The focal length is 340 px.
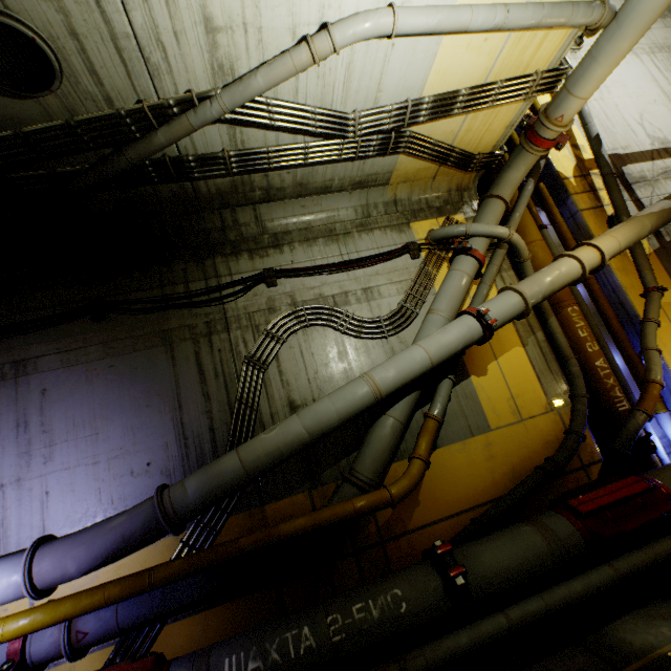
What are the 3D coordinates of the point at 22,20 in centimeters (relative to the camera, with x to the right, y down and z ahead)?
(-298, -300, 319)

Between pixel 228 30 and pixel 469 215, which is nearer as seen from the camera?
pixel 228 30

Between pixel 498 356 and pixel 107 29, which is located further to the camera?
pixel 498 356

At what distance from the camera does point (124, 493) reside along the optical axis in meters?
5.05

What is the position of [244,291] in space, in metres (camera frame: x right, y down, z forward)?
(-1.70, -0.82, 6.29)

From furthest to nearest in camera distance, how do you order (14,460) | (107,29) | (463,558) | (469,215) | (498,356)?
(469,215)
(498,356)
(14,460)
(463,558)
(107,29)

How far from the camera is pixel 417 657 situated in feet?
11.5

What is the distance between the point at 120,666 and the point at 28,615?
116 centimetres

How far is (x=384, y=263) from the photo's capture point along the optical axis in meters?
6.86

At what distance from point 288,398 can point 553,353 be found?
5706 mm

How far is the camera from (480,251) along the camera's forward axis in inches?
251

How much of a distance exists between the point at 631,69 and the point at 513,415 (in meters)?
11.6

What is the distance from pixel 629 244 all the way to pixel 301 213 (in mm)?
6327

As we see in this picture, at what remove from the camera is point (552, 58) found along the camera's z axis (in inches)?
205

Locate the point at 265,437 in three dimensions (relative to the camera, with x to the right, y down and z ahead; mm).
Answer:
(-922, 1352, 4438)

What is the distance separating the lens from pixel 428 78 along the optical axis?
4.96m

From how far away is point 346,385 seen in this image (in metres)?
4.87

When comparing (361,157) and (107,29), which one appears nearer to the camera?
(107,29)

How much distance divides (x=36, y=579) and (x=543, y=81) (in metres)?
9.62

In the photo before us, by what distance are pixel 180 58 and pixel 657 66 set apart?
46.6 ft

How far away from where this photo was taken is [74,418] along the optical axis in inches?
208

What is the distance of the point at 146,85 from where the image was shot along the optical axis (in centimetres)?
402

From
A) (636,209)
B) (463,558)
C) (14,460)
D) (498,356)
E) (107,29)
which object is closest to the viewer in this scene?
(107,29)
